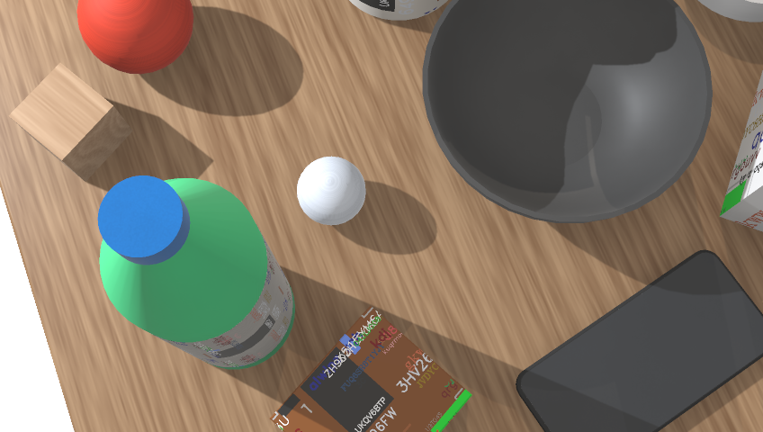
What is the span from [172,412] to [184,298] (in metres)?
0.183

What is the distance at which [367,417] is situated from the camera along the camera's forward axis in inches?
19.53

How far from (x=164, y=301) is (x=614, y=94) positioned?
322 millimetres

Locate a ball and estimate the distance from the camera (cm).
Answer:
(331,191), 51.6 cm

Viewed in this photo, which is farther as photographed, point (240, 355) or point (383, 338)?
point (383, 338)

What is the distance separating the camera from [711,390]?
20.39 inches

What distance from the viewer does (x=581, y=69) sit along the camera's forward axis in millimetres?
570

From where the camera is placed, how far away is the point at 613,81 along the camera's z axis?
0.565 meters

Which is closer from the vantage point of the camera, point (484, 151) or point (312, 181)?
point (312, 181)

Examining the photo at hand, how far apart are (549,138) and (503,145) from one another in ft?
0.093

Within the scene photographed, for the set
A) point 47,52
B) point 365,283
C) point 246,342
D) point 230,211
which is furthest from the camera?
point 47,52

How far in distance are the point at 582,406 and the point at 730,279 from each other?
0.375 ft

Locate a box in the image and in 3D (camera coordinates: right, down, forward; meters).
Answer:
(372, 386), at (-0.005, 0.092, 0.500)

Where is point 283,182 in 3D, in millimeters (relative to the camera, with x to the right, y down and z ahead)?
(-59, -20, 558)

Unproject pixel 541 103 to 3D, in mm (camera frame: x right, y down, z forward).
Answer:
(98, -68, 566)

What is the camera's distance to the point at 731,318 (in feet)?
1.732

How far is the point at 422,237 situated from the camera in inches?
21.62

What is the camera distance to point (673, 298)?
0.531 m

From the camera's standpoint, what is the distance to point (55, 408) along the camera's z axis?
138.3 centimetres
